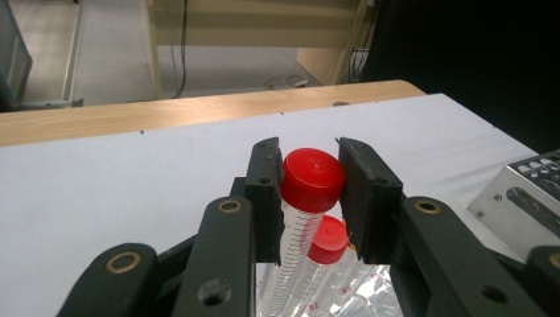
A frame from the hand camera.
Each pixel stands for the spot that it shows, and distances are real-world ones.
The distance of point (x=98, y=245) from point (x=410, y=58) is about 145.4 centimetres.
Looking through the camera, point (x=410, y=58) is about 134.8 centimetres away.
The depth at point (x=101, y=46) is 206.7 centimetres.
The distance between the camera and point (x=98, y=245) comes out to 24.0 centimetres.
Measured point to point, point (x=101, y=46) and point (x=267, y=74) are 122.2 centimetres apart.
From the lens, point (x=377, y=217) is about 8.0 centimetres away.
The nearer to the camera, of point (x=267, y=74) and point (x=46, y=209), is point (x=46, y=209).
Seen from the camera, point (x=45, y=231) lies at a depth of 24.1 centimetres.
